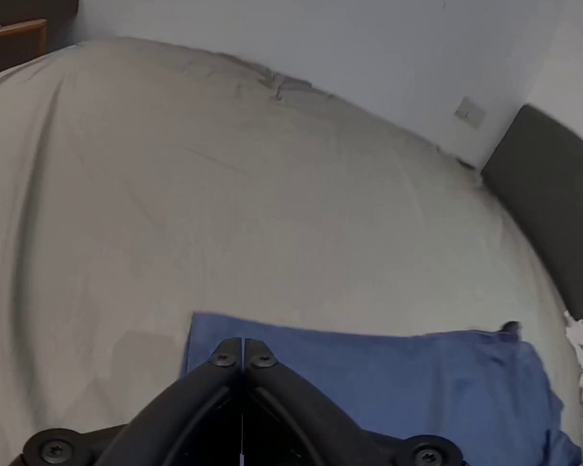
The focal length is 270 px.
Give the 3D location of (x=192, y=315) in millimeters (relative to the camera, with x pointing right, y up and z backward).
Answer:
(-85, -75, -224)

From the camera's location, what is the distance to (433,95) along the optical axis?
3.497 ft

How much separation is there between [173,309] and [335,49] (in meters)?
1.159

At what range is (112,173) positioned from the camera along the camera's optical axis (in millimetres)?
298

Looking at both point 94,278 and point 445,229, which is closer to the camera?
point 94,278

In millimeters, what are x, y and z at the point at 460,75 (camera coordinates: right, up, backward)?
(818, 700, -982)

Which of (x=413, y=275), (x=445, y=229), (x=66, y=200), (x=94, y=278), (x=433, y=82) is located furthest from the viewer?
(x=433, y=82)

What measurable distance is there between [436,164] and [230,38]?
97.7 cm

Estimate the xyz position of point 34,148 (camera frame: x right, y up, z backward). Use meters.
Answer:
(-0.369, 0.121, -0.261)

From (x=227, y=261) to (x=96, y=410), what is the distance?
191mm

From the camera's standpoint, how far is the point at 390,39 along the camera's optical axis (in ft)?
3.023

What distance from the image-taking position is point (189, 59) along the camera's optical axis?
0.804 m

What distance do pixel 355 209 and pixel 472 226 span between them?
17.38 inches

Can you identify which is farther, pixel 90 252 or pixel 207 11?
pixel 207 11

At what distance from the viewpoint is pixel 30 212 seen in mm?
205

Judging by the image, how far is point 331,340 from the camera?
0.260 meters

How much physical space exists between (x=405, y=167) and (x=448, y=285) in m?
0.436

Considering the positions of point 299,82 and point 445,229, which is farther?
point 299,82

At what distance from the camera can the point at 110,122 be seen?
0.373 meters

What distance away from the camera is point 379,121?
1060mm

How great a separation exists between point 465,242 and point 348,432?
63.8cm

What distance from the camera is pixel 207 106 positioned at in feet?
1.780

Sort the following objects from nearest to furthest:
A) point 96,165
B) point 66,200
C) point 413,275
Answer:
point 66,200 < point 96,165 < point 413,275
